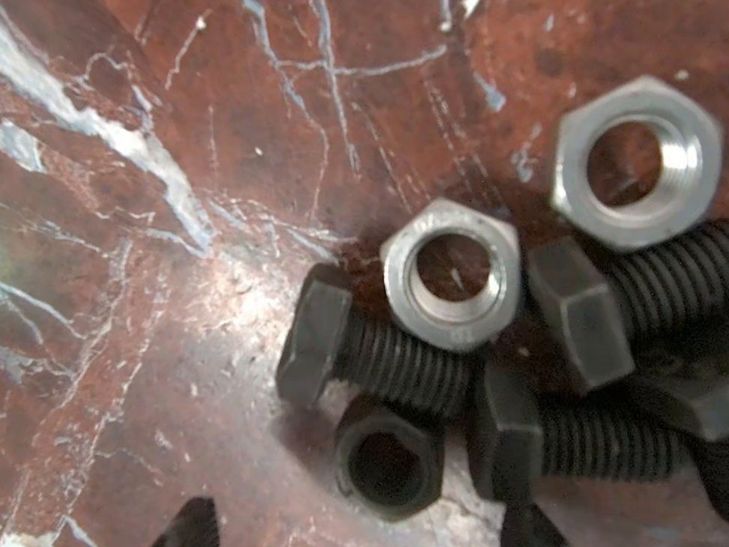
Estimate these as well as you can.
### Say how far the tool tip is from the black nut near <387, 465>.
0.015 m in a straight line.

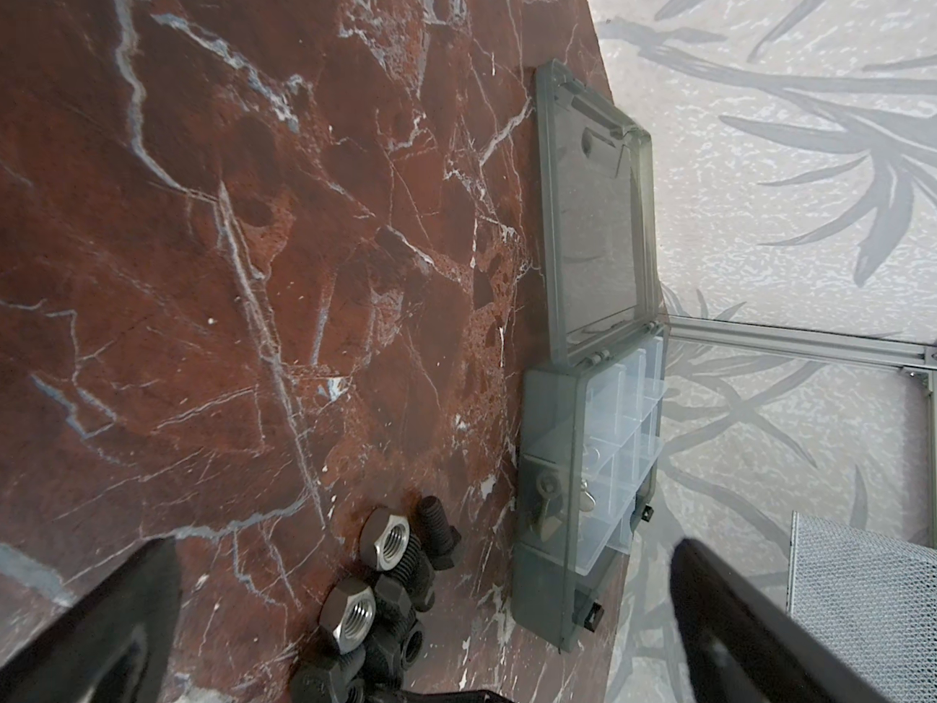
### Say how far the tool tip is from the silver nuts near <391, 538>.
0.163 m in a straight line.

